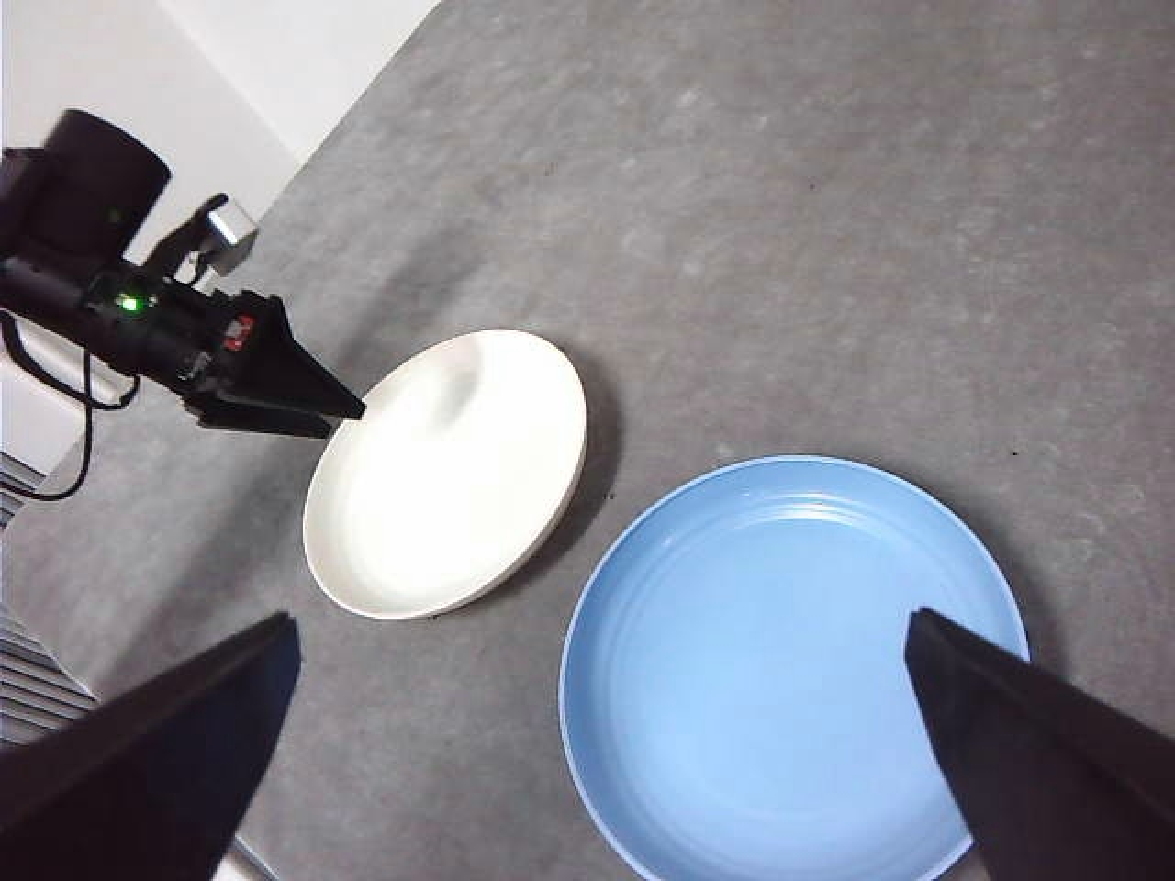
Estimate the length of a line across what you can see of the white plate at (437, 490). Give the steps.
Real span ≈ 19.7 cm
Opposite edges: (328, 594), (564, 358)
Span in the image = √((564 − 328)² + (594 − 358)²) = 334 px
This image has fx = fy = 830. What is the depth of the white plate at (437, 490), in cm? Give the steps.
Distance = focal length × real span ÷ span in the image = 830 × 19.7 ÷ 334 = 49.0 cm
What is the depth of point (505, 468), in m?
0.499
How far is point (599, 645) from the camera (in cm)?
39.8
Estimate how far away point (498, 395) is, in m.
0.540
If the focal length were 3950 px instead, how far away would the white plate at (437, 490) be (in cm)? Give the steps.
Distance = focal length × real span ÷ span in the image = 3950 × 19.7 ÷ 334 = 233.0 cm
